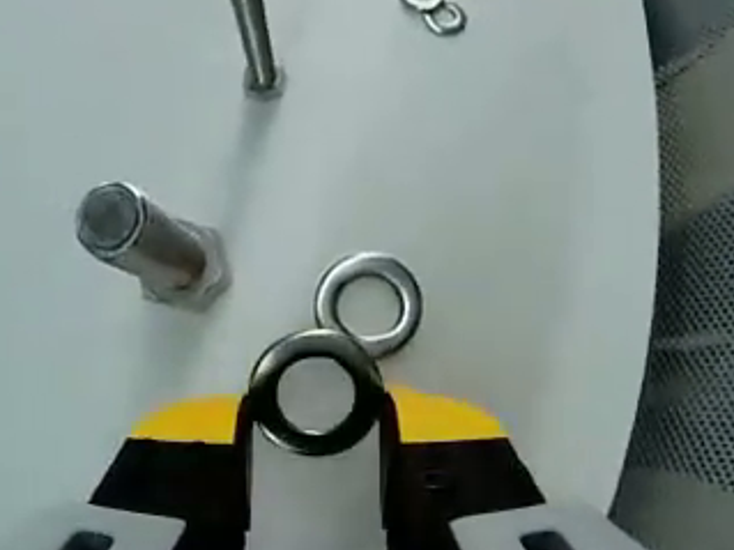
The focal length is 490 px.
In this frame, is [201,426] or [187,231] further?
[187,231]

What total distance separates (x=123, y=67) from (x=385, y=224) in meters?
0.129

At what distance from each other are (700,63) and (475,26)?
0.135 metres

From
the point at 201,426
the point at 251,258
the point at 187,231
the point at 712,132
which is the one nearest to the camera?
the point at 201,426

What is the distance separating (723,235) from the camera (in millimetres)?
189

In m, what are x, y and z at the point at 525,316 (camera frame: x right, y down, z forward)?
(0.058, 0.017, 0.173)

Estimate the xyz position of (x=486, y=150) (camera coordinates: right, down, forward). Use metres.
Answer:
(0.047, -0.046, 0.181)

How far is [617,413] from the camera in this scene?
0.171m

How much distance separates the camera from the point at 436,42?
18.7cm

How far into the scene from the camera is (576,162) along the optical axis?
0.184 metres

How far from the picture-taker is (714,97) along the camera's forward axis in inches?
7.75

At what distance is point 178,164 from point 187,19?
70 mm

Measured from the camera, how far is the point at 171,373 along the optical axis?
0.160 m

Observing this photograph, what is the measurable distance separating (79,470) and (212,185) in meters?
0.123

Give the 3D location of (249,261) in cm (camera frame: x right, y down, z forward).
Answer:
(-4.1, -0.4, 16.8)

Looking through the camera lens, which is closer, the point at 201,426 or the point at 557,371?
the point at 201,426

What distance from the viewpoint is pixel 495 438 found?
9.0cm

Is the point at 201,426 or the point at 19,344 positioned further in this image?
the point at 19,344

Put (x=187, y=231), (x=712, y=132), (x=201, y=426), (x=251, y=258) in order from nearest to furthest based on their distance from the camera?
(x=201, y=426) → (x=187, y=231) → (x=251, y=258) → (x=712, y=132)

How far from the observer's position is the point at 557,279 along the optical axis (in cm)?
17.6

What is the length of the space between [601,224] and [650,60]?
9.5 cm

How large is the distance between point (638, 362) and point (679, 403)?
4.4 cm

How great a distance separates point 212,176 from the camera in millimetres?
171
